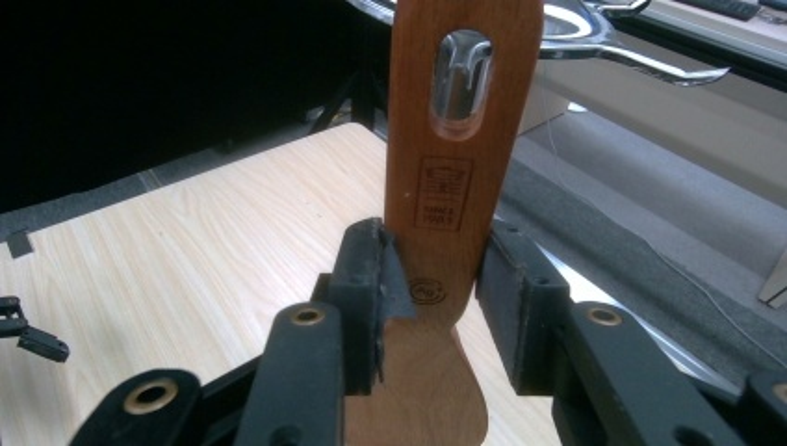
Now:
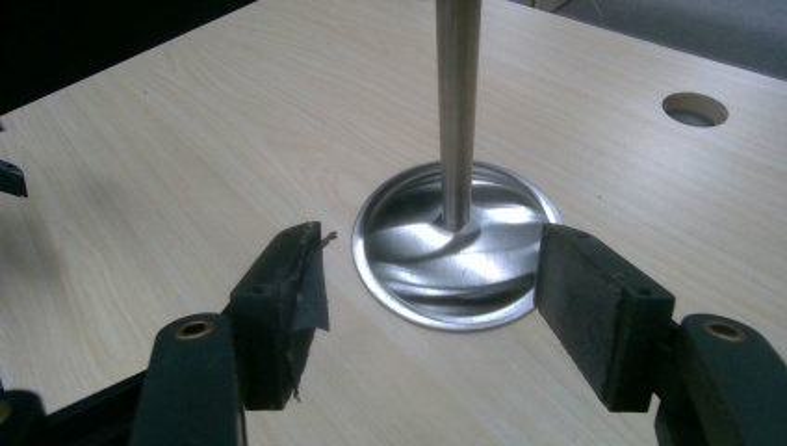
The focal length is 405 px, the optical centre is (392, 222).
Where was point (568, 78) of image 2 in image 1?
hidden
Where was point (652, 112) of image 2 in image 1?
hidden
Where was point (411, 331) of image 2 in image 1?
out of view
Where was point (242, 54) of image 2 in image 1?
[247, 211]
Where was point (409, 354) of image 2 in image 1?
out of view
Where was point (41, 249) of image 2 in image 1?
[58, 391]
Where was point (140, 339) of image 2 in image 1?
out of view
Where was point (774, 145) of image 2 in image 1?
hidden
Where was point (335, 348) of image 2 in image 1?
out of view
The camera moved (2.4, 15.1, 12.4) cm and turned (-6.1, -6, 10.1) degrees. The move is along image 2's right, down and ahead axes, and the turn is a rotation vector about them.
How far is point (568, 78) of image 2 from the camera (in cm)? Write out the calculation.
Same point in image 1: hidden, so can't triangulate
Depth ≈ 38.9 cm
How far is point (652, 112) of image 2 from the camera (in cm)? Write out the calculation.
Same point in image 1: hidden, so can't triangulate
Depth ≈ 34.9 cm
